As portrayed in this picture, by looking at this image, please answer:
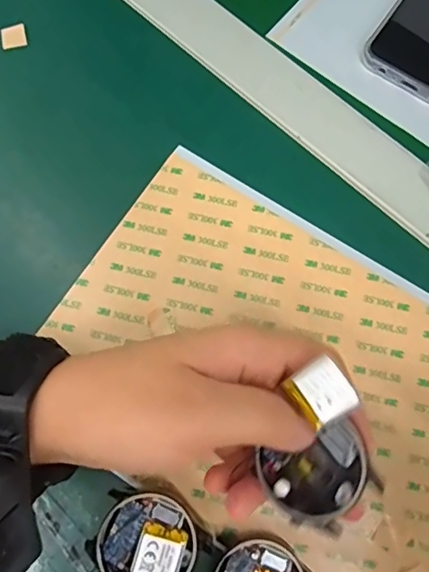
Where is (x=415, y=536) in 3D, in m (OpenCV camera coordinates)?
(0.100, 0.123, 0.259)

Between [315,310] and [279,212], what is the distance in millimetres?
61

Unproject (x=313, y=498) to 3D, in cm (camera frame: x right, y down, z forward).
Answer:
(4.1, 8.6, 21.3)

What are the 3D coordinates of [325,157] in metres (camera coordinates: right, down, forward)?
(0.069, -0.079, 0.306)

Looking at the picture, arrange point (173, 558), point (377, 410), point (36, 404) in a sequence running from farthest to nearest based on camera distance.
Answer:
point (377, 410) > point (173, 558) > point (36, 404)

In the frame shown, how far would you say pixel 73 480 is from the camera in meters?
0.27

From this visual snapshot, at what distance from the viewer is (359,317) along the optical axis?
11.15 inches

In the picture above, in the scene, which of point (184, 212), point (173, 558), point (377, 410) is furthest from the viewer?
point (184, 212)

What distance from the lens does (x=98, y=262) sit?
296mm

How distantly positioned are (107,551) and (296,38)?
12.55 inches

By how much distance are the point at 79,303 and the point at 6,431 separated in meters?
0.10

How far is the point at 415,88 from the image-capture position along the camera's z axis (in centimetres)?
31.7

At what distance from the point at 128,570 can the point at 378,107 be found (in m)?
0.30

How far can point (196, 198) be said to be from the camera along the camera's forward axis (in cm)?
30.1

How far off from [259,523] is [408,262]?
0.542 feet

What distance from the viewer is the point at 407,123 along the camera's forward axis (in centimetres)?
31.7

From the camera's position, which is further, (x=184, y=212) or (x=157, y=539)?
(x=184, y=212)

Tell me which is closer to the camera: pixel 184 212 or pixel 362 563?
pixel 362 563

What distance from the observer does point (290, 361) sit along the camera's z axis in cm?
21.2

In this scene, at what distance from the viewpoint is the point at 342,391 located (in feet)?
0.67

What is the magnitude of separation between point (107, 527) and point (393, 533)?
0.14 m

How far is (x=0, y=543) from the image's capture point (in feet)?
0.55

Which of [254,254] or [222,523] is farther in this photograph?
[254,254]
